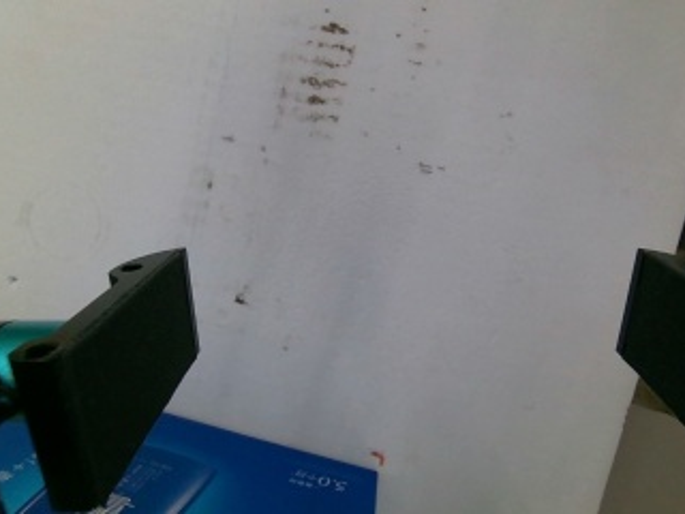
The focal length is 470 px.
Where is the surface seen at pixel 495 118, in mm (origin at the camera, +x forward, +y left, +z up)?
(281, -94, 85)

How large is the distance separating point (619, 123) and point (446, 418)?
21.3cm

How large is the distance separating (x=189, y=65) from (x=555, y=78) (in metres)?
0.23

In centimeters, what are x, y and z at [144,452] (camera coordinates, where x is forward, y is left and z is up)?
(26.8, 11.2, -11.1)

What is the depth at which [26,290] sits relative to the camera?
32.0 cm

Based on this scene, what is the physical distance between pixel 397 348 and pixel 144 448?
0.16 m

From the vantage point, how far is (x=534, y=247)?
283mm

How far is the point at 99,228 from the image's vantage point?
31.2 cm

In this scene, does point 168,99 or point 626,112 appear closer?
point 626,112

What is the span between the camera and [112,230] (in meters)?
0.31

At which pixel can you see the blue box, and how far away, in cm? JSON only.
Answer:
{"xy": [236, 482], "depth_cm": 25.9}

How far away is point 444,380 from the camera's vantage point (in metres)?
0.29

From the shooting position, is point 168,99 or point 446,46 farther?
point 168,99

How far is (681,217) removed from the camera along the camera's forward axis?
10.76 inches

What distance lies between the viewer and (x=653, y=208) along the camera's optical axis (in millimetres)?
274

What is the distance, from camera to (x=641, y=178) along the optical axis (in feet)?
0.90

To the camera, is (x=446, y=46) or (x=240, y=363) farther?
(x=240, y=363)

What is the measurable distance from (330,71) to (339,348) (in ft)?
0.57
